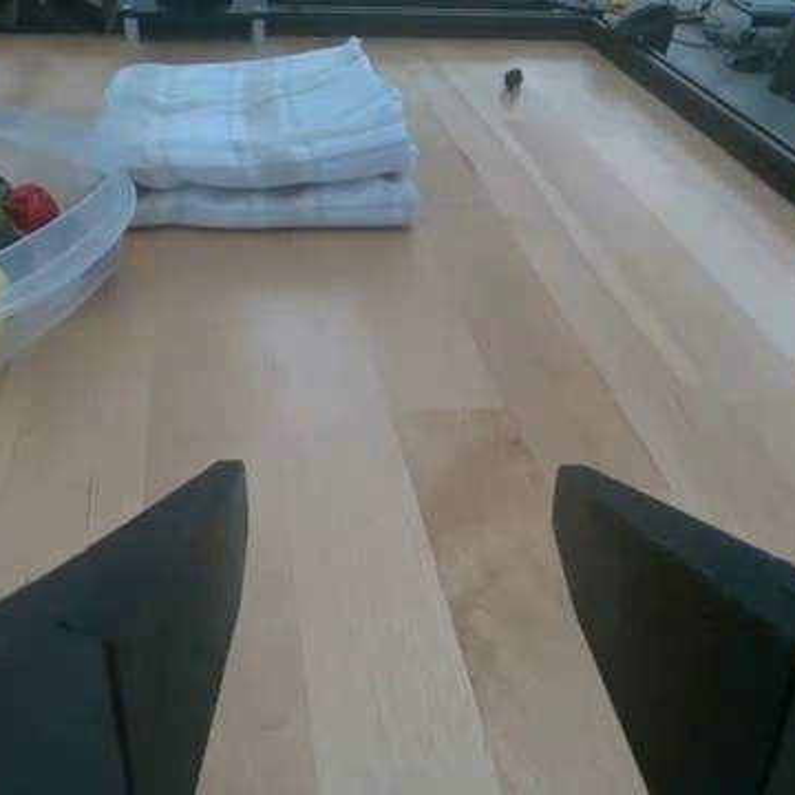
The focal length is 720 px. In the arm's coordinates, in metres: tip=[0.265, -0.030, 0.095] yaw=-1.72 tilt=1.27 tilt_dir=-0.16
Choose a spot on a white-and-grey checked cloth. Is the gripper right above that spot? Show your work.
White-and-grey checked cloth: pixel (274, 122)
Going straight down, the gripper lands: below the image
Offset right in the image: about -0.039 m
Offset up in the image: about 0.312 m
Image right, in the arm's axes = (cos(yaw), sin(yaw)) = (cos(-1.72), sin(-1.72)) = (-0.149, -0.989)
Image up, in the arm's axes = (-sin(yaw), cos(yaw)) = (0.989, -0.149)
Move = offset right * image right + offset up * image up = -0.039 * (-0.149, -0.989) + 0.312 * (0.989, -0.149) = (0.314, -0.008) m
New position = tip + move = (0.265, -0.030) + (0.314, -0.008) = (0.579, -0.038) m
Length of the move = sqrt(0.314^2 + (-0.008)^2) = 0.314 m
Lined up (within 0.02 m)? 0.314 >= 0.02, so no
